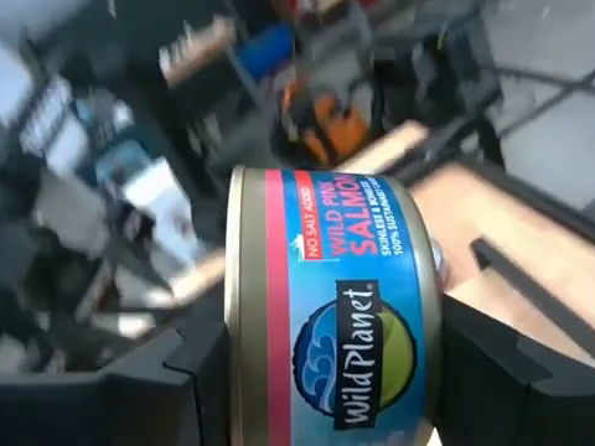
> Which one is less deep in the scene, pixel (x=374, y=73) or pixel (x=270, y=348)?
pixel (x=270, y=348)
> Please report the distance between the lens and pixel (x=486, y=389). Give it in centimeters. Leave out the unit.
6.8
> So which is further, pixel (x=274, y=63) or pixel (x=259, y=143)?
pixel (x=274, y=63)
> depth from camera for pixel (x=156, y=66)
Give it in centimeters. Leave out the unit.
55.8
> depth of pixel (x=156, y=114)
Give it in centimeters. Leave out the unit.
55.8
